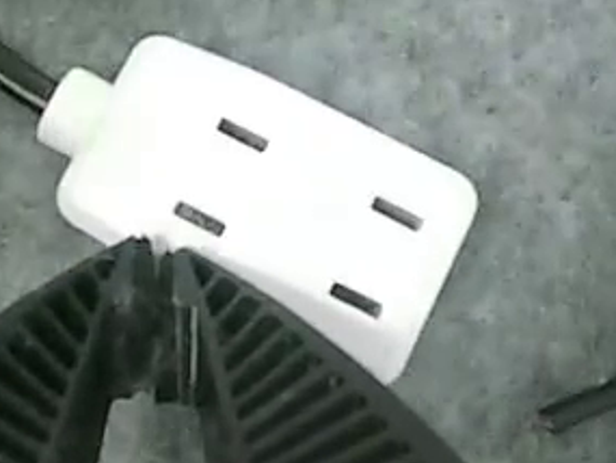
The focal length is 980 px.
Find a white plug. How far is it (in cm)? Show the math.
Location: (197, 154)
Endpoints: (55, 95), (439, 284)
Size in pixels = sqrt((439 - 55)**2 + (284 - 95)**2) = 428 px
Physical size ~ 5.9 cm
Distance = focal length * physical size / size in pixels = 980 * 5.9 / 428 = 13.5 cm
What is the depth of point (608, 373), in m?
0.15
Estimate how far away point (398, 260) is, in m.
0.13
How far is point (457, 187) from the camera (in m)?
0.14
